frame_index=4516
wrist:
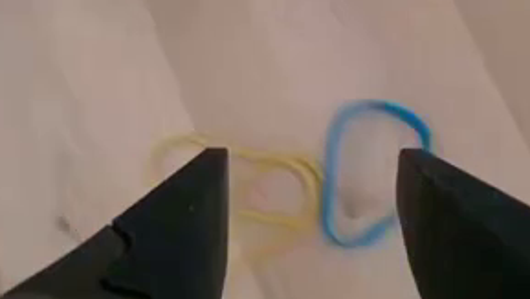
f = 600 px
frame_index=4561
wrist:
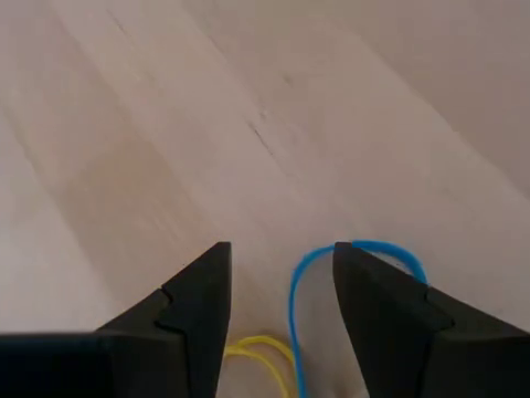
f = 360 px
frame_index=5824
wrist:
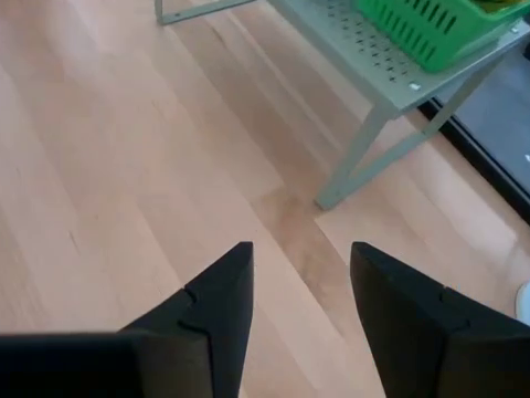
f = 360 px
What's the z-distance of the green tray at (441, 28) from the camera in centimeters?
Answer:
23.6 cm
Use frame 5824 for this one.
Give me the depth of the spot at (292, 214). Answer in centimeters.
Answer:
35.7 cm
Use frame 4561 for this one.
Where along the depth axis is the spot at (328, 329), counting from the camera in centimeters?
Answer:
12.7 cm
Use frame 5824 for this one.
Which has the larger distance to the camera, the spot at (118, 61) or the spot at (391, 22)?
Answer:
the spot at (118, 61)
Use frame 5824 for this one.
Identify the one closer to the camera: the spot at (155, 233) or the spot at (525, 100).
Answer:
the spot at (155, 233)
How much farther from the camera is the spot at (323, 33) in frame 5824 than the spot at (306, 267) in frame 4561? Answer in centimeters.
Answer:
12.5 cm
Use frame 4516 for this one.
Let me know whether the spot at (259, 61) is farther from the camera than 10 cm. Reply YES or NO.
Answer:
YES
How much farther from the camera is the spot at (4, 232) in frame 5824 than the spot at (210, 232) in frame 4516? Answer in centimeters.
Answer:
20.7 cm
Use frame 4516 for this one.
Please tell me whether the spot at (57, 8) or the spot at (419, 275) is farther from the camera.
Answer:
the spot at (57, 8)
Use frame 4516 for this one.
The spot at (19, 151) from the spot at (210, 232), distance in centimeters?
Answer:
19.5 cm
